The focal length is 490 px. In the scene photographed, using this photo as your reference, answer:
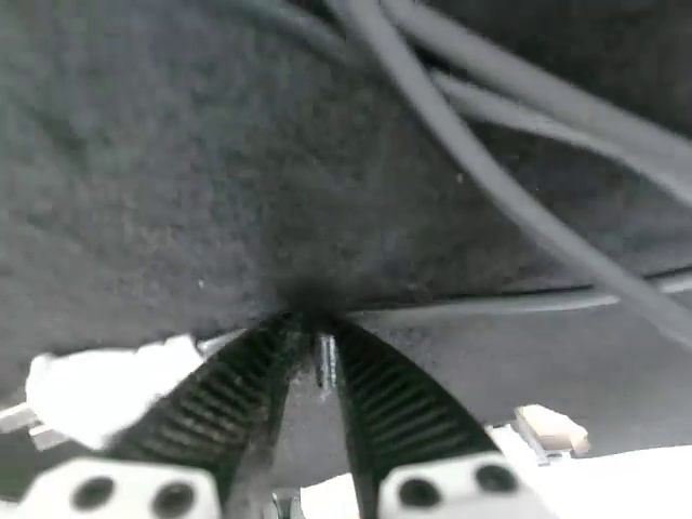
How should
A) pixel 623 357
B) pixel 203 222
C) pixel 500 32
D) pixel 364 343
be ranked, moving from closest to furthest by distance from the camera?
pixel 500 32, pixel 203 222, pixel 364 343, pixel 623 357

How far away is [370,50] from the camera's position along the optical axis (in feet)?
0.221

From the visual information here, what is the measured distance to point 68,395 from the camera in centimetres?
13.1

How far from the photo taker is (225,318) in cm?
11.5

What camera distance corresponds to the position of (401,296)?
0.116 m

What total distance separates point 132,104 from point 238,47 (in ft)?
0.059

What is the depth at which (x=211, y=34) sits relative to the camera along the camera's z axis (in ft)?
0.210

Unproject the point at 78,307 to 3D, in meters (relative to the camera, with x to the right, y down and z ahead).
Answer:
(-0.060, 0.010, 0.105)

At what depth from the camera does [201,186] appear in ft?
0.274

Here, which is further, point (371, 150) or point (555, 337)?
point (555, 337)

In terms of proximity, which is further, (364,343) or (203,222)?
(364,343)

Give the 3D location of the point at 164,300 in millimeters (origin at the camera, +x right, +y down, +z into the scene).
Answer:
(-42, 9, 107)

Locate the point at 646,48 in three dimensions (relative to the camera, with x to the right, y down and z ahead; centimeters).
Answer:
(4.4, -3.2, 7.4)

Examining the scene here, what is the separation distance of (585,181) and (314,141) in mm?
52

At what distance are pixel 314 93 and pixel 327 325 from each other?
0.211 feet

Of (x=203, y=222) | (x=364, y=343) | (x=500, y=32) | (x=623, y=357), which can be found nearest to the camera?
(x=500, y=32)

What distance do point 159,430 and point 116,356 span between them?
0.043 meters

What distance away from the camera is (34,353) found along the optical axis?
4.56 inches

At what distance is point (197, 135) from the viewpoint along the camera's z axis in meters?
0.076

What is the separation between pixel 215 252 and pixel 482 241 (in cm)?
5.5

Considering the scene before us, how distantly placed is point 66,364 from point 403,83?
0.107m

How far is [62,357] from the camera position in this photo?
0.119 metres

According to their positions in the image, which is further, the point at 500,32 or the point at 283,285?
the point at 283,285
